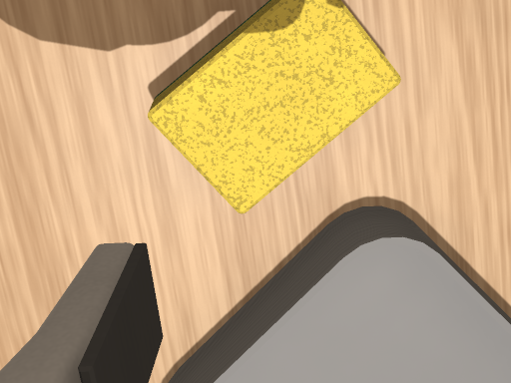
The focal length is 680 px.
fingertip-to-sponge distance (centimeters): 20.4
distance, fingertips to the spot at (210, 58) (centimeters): 21.3
